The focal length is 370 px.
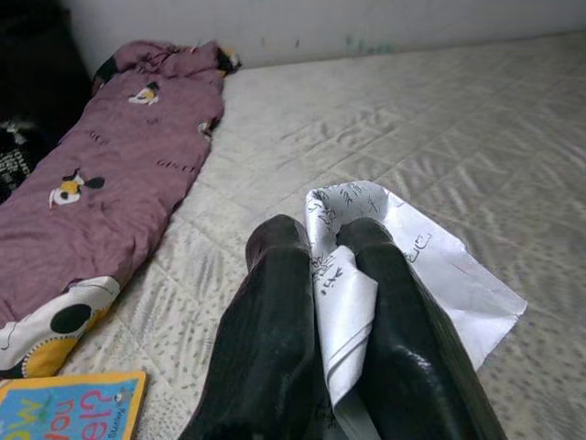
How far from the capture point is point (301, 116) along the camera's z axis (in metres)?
1.03

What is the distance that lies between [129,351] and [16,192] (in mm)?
604

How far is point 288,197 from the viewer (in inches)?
29.63

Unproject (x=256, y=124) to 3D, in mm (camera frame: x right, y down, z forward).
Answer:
(-100, -252, 1029)

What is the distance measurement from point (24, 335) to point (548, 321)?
0.69 m

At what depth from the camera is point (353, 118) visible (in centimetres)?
98.4

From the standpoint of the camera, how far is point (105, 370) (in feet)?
1.65

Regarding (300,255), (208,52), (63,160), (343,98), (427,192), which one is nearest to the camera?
(300,255)

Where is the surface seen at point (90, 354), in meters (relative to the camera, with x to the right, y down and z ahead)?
(-0.290, 0.199, 0.527)

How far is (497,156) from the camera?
2.584ft

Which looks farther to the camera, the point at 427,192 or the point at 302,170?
the point at 302,170

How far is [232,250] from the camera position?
65.6 centimetres

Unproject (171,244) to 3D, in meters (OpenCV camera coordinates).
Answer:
(-0.225, 0.054, 0.688)

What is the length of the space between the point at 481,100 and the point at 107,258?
97.5 centimetres

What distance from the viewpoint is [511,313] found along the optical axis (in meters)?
0.10

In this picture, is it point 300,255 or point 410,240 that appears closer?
point 300,255

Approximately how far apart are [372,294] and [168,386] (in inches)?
19.38

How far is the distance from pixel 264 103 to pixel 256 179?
40.9 cm

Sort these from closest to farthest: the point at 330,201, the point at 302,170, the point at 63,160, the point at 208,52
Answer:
the point at 330,201
the point at 302,170
the point at 63,160
the point at 208,52

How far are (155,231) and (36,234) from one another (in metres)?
0.25

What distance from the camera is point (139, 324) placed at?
0.56 metres

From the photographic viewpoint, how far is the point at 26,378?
1.598 ft

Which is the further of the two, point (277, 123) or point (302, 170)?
point (277, 123)
